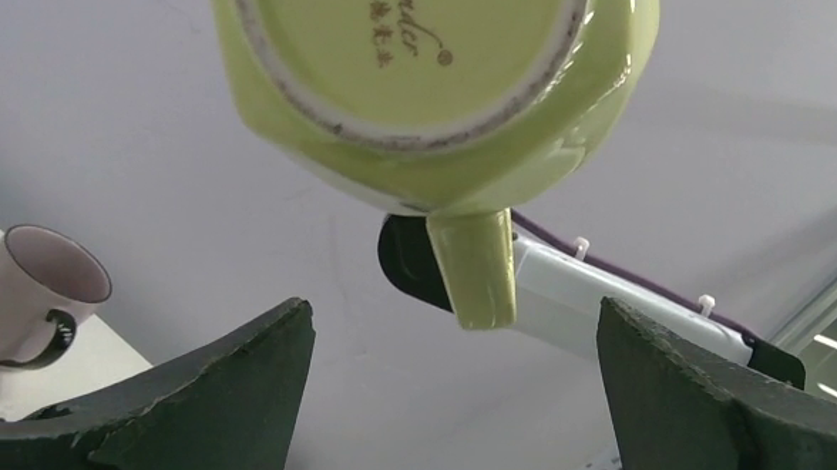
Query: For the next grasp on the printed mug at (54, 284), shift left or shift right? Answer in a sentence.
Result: The answer is left.
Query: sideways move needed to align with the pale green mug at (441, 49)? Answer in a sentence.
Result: It comes to 0.2 cm to the left.
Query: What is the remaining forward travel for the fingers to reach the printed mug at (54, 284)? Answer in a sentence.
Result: It's 16.9 cm.
